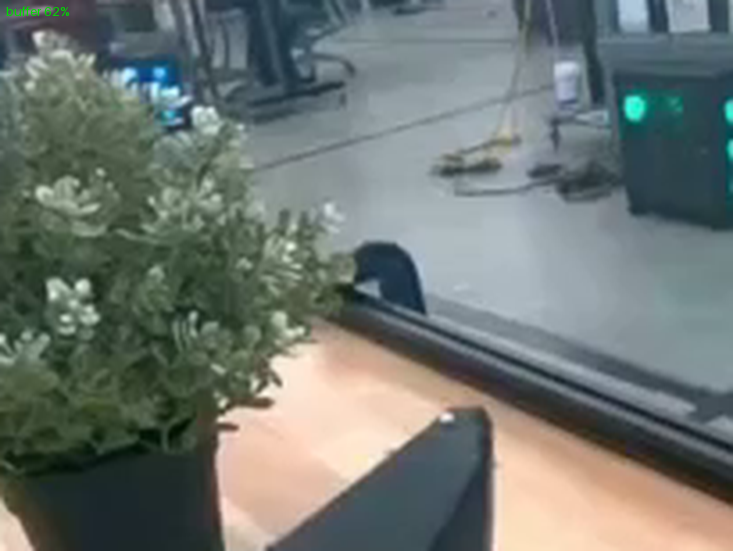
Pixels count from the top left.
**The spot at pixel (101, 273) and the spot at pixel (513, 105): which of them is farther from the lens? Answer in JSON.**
{"value": "spot at pixel (513, 105)"}

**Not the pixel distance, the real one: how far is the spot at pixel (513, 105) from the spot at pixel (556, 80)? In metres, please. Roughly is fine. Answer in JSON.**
{"value_m": 0.4}

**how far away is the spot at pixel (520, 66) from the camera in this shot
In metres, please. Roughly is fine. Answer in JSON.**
{"value_m": 5.0}

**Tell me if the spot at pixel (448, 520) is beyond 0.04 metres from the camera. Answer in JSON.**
{"value": true}

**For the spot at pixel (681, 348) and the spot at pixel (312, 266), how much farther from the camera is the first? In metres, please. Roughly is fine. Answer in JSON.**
{"value_m": 2.4}

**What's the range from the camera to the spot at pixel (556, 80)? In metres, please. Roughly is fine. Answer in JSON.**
{"value_m": 4.5}

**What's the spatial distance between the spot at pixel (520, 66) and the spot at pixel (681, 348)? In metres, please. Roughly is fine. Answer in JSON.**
{"value_m": 2.4}

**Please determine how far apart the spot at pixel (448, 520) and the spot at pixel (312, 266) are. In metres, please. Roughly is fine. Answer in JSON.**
{"value_m": 0.4}

